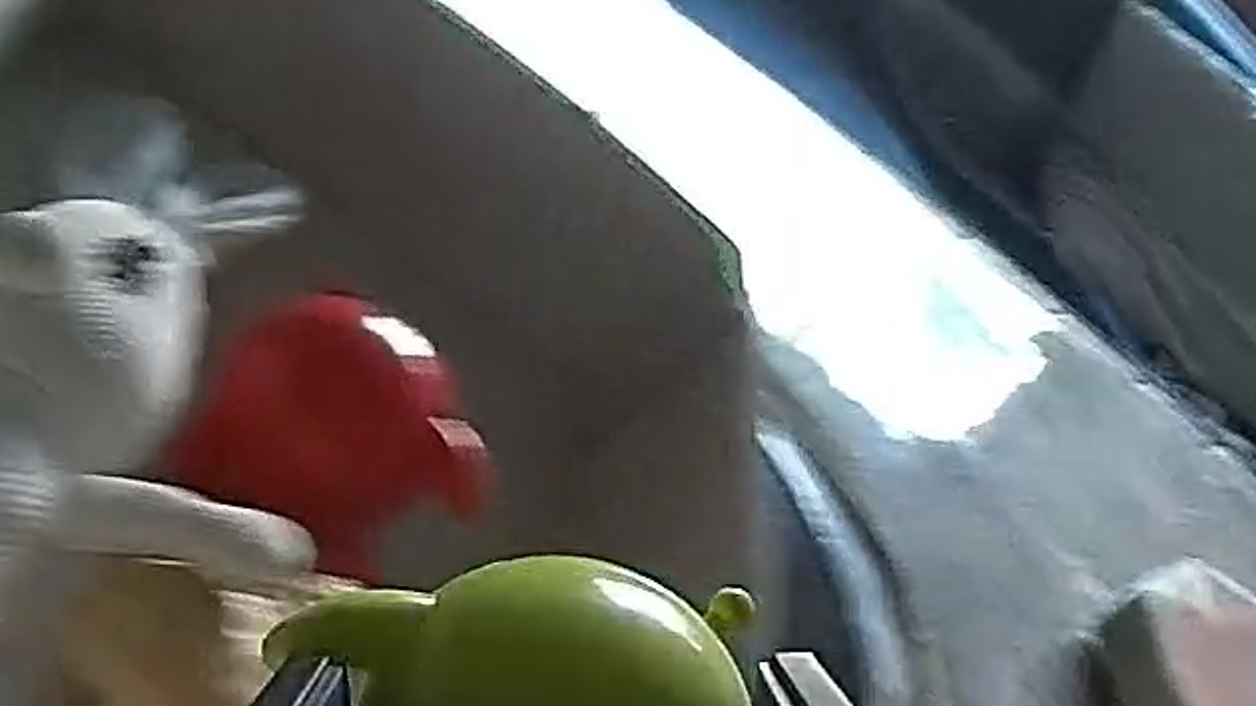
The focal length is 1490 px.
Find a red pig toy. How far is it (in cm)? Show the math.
Position in the image: (325, 421)
Edges: (222, 359), (473, 513)
Size in the image = sqrt((473 - 222)^2 + (513 - 359)^2) = 294 px
Real size: about 5.8 cm
Distance = focal length * real size / size in the image = 1490 * 5.8 / 294 = 29.4 cm
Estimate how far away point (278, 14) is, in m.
0.364
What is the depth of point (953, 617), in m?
0.481
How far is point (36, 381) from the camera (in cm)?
23.8
